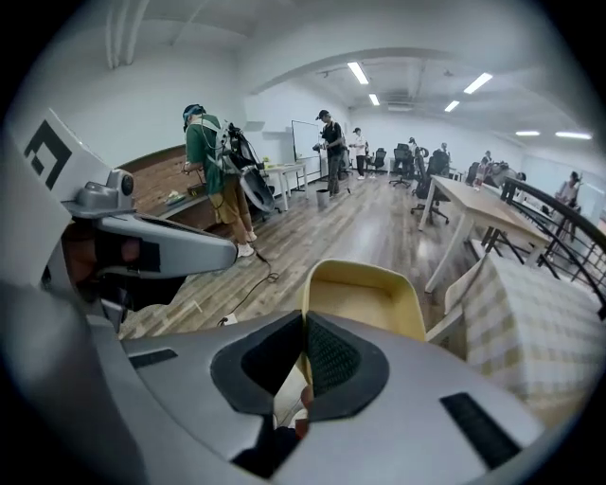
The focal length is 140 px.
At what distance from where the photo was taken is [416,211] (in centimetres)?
228.3

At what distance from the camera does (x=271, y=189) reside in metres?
2.531

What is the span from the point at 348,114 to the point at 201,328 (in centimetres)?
821.7

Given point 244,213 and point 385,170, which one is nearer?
point 244,213

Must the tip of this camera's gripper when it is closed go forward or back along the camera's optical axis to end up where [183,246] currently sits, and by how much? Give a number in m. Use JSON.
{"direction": "back", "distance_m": 0.029}

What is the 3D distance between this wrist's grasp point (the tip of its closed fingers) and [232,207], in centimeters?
151.3

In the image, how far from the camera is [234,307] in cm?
105.5

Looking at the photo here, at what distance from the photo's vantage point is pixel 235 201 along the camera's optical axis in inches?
54.43

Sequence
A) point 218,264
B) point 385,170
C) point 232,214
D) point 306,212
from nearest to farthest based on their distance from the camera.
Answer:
point 218,264, point 232,214, point 306,212, point 385,170

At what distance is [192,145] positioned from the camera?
0.877 m

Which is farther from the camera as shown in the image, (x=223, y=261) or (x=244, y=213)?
(x=244, y=213)

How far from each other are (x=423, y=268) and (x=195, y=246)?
170.5cm

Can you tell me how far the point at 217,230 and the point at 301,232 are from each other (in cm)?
148.7

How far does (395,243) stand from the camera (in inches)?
61.31

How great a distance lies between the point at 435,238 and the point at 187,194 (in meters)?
3.297

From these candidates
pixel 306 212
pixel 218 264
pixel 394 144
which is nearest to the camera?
pixel 218 264

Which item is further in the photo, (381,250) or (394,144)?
(394,144)

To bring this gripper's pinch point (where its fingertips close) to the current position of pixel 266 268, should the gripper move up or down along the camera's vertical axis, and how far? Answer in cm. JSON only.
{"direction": "down", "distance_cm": 22.7}

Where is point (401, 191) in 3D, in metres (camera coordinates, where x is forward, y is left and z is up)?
(3.381, -2.662, 1.356)

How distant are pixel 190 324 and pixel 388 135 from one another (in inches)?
304.50

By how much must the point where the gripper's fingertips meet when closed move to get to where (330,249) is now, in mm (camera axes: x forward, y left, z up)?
(1481, -299, -42)

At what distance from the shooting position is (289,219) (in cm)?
235.3

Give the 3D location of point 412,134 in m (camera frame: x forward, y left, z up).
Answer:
(4.051, -4.218, 4.175)

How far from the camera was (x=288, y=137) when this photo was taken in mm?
3000

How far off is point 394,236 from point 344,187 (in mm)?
2683

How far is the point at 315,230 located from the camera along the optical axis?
1972 mm

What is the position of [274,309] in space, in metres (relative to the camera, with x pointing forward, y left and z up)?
(1.036, 0.239, -0.529)
